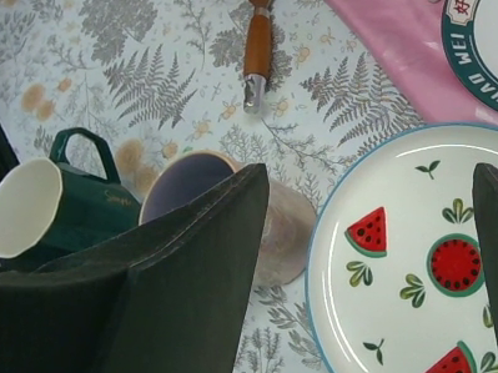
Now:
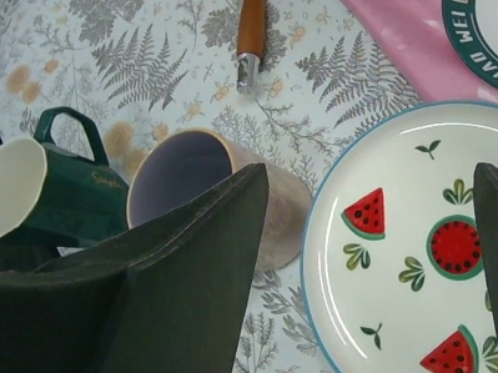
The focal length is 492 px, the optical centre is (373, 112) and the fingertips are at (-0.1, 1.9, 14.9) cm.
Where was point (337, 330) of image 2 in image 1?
[340, 345]
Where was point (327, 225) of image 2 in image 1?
[331, 242]
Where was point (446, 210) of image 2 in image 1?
[445, 228]
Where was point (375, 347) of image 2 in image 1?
[376, 362]
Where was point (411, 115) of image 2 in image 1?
[412, 136]
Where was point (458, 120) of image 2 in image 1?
[457, 141]
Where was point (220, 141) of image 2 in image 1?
[227, 162]
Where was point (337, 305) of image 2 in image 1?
[340, 320]
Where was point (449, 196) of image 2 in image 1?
[449, 215]
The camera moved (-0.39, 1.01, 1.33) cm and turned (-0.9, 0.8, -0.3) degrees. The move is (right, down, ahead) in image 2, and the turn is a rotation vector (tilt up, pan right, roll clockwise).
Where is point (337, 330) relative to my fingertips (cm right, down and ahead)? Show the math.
In image 1: (340, 345)
Lens distortion: small
Without the rotation = (340, 345) rotated by (0.9, -0.8, 0.3) degrees = (332, 336)
Shift in y = 336 - 330 = 6 px, too small to triangulate
Depth by eye ~ 32.0 cm
Right of the camera = (x - centre x) * depth / focal length = (337 - 373) * 32.0 / 492 = -2.3 cm
Down from the camera = (y - centre y) * depth / focal length = (330 - 112) * 32.0 / 492 = 14.2 cm
From the fingertips = (right, down, depth) - fingertips = (-2.3, 14.2, 32.0) - (-0.1, 1.9, 14.9) = (-2.2, 12.3, 17.1) cm
Between the fingers? no
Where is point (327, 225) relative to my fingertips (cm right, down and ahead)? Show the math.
In image 1: (331, 242)
Lens distortion: small
Without the rotation = (331, 242) rotated by (0.9, -0.8, 0.3) degrees = (324, 234)
Shift in y = 234 - 225 = 9 px, too small to triangulate
Depth by eye ~ 35.1 cm
Right of the camera = (x - centre x) * depth / focal length = (327 - 373) * 35.1 / 492 = -3.3 cm
Down from the camera = (y - centre y) * depth / focal length = (225 - 112) * 35.1 / 492 = 8.1 cm
From the fingertips = (right, down, depth) - fingertips = (-3.3, 8.1, 35.1) - (-0.1, 1.9, 14.9) = (-3.2, 6.2, 20.2) cm
Between the fingers? no
